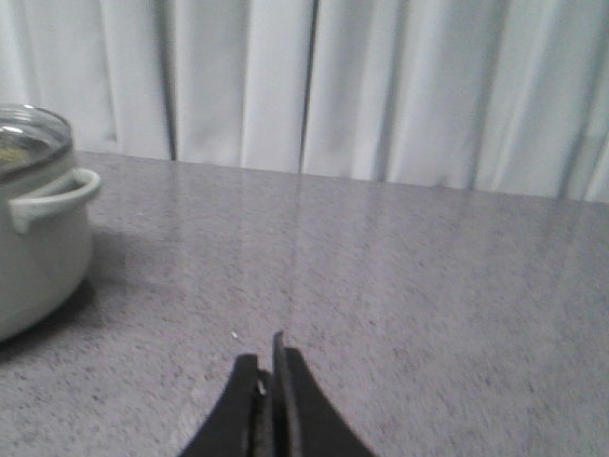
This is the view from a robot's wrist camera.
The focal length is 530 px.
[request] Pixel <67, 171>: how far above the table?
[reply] 12.2 cm
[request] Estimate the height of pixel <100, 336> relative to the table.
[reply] 0.0 cm
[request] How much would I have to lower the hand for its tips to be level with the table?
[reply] 18.1 cm
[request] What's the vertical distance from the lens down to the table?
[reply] 26.3 cm
